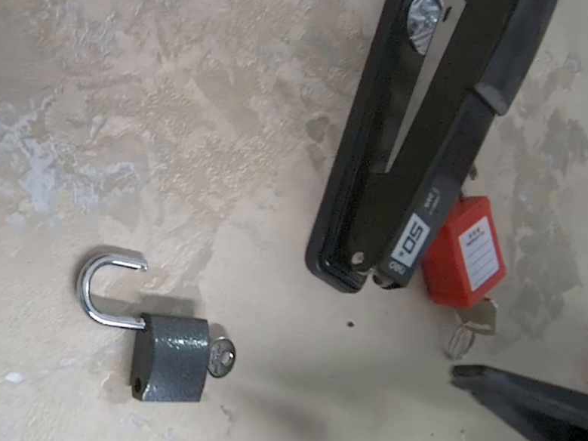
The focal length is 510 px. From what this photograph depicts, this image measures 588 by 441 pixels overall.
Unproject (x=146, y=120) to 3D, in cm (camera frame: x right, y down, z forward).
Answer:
(-5.8, -3.8, 19.9)

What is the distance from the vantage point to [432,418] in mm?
340

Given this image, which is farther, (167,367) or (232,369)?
(232,369)

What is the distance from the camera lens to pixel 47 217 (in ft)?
0.55

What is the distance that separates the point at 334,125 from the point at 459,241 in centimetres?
9.1

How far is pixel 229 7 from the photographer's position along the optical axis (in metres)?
0.23

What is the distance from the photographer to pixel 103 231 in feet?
0.61

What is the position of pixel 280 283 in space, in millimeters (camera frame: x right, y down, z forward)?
(-8, 28, 252)

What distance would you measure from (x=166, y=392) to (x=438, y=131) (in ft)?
0.51

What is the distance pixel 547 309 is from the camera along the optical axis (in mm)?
430

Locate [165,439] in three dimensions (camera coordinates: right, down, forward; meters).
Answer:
(-0.053, 0.086, 0.208)

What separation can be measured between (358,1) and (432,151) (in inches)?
3.44

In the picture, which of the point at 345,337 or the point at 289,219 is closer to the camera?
the point at 289,219

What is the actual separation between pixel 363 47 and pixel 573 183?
0.745 feet

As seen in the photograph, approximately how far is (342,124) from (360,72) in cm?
2.9

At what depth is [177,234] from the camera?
0.21 meters

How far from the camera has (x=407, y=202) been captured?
0.813ft

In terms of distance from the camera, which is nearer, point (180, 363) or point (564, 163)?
point (180, 363)

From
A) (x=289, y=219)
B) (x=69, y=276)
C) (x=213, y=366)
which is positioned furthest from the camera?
(x=289, y=219)

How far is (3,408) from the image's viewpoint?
0.517 ft

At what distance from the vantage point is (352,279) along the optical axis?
0.27 m

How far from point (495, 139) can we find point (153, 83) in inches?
9.65

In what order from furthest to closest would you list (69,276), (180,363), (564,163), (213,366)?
(564,163)
(213,366)
(180,363)
(69,276)
